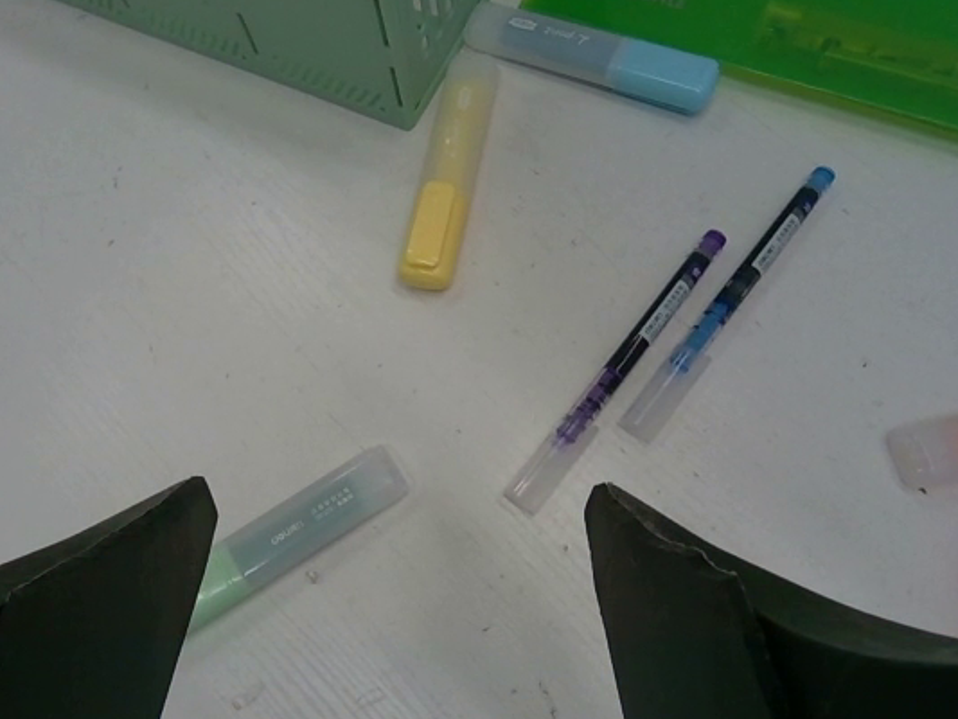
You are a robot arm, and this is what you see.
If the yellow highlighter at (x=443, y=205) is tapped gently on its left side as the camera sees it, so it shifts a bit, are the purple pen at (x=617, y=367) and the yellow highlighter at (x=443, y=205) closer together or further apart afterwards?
Closer together
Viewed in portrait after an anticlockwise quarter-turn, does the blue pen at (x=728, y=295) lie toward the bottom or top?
Top
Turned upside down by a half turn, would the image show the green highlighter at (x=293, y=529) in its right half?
Yes
